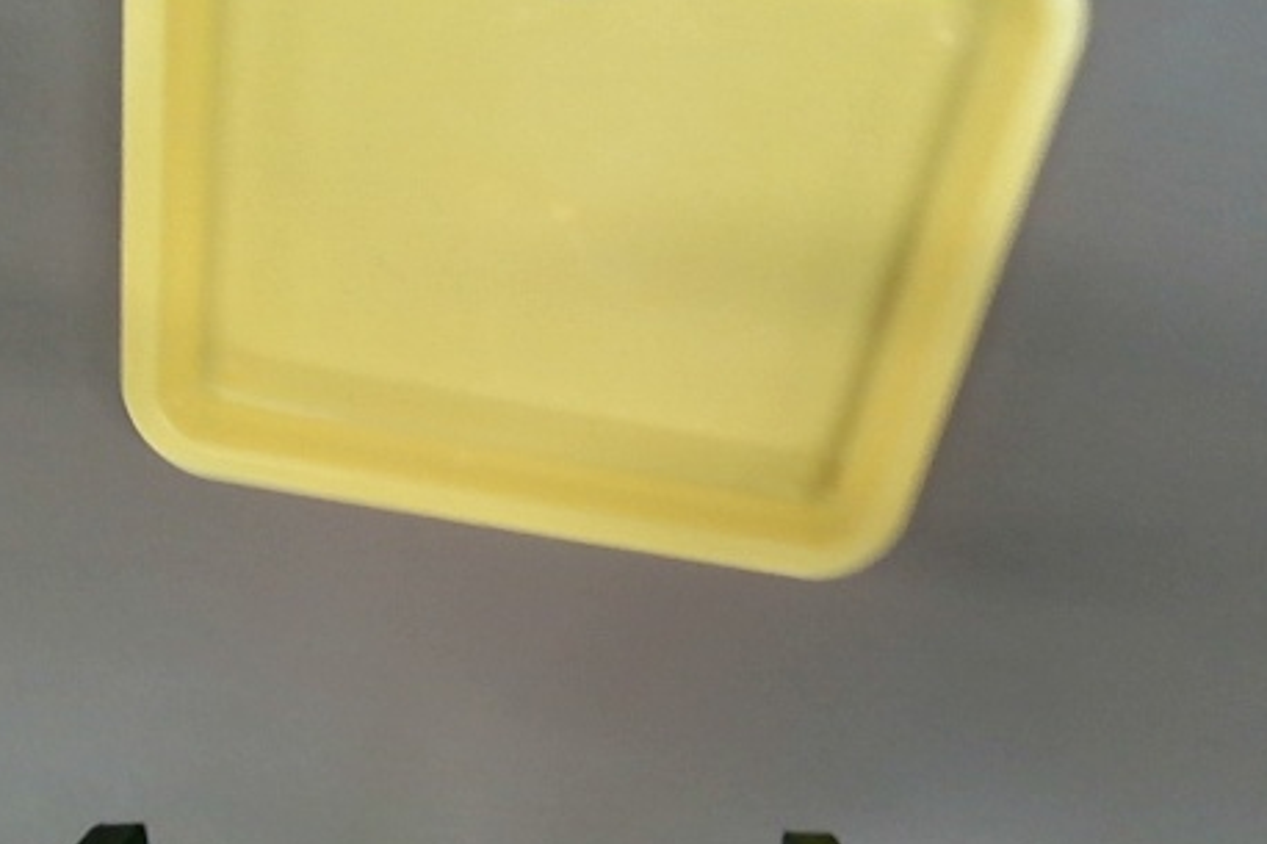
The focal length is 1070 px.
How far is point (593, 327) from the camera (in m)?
0.449
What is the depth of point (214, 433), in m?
0.455
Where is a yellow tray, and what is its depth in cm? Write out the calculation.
Position in the image: (582, 170)
Edges: (125, 103), (1003, 254)
Size in the image = √((1003 - 125)² + (254 - 103)²) = 891 px
True size ≈ 32.9 cm
Distance = focal length × true size / size in the image = 1070 × 32.9 / 891 = 39.5 cm
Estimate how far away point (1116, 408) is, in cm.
46.0
